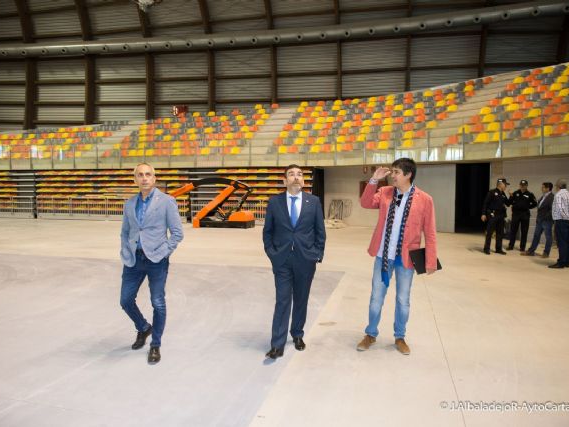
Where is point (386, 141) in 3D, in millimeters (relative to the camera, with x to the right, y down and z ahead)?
(3226, -2275, 13693)

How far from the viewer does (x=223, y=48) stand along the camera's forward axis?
20.1 meters

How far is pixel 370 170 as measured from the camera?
14.8m

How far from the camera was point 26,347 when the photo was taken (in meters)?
3.49

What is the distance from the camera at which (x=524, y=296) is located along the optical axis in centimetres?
515

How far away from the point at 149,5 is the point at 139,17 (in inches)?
117

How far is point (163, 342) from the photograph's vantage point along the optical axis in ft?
11.8

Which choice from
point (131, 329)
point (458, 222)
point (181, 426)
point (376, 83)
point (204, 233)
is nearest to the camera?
point (181, 426)

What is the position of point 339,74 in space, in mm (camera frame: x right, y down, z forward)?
(2489, -6278, 19600)

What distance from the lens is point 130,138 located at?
19.5 meters

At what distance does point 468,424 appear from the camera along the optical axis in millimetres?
2335

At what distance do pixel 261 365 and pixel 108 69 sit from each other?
72.5 feet

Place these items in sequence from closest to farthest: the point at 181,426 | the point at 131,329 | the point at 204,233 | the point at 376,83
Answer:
the point at 181,426 → the point at 131,329 → the point at 204,233 → the point at 376,83

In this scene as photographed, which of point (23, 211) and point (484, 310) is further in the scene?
point (23, 211)

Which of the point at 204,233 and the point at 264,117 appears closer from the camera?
the point at 204,233

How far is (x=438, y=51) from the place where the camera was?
1873 centimetres

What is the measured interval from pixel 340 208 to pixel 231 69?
9.75 metres

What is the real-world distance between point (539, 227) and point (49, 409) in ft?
27.8

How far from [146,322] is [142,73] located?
20.4 m

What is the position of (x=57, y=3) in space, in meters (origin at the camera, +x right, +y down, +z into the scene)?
(-10.83, -10.02, 20.85)

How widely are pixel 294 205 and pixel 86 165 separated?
16842mm

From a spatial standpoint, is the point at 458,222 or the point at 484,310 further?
the point at 458,222

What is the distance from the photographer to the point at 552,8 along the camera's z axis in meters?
15.4
